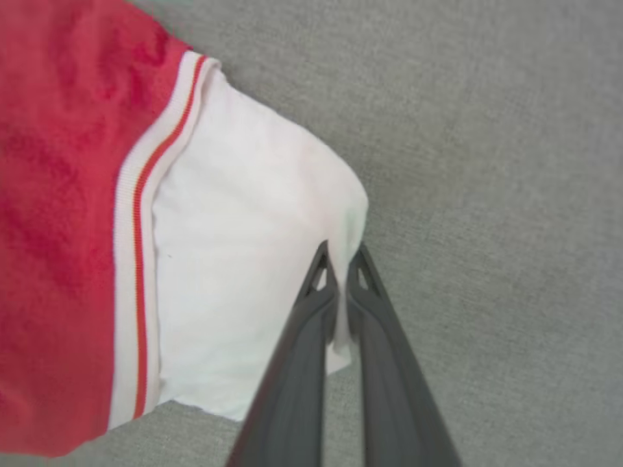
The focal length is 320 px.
Estimate depth: the surface at (268, 240). I need it in mm. A rough figure will do. Answer: 142
Calculate the distance from the surface at (203, 324) to the surface at (50, 362). I need it in mm. A rough figure will do. Answer: 72
Is it more than 82 mm from the camera to the surface at (458, 388)? Answer yes or no. Answer: yes
If I'm looking through this camera, how far away is the surface at (203, 324), in mm? A rough figure will do. Answer: 149
is the surface at (50, 362) further away than 300 mm from cam
Answer yes or no. Answer: no
I need to know: is the surface at (250, 277) over 90 mm from the camera? Answer yes or no. Answer: yes
Please report the distance between the lens and the surface at (590, 445). I need it in mm. A rough figure will do. Answer: 165
